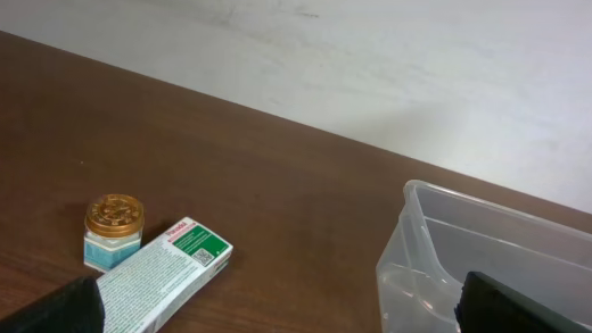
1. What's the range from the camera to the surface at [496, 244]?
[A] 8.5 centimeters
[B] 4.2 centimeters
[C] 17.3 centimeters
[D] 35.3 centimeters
[D]
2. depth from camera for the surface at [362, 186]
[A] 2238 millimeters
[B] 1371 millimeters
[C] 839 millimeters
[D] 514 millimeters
[D]
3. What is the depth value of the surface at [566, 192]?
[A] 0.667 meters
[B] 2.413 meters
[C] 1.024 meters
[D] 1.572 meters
[A]
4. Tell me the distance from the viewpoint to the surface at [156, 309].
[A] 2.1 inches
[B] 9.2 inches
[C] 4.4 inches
[B]
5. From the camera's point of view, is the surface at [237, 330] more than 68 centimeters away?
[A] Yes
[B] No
[B]
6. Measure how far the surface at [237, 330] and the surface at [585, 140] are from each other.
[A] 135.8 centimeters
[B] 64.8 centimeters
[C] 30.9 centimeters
[B]
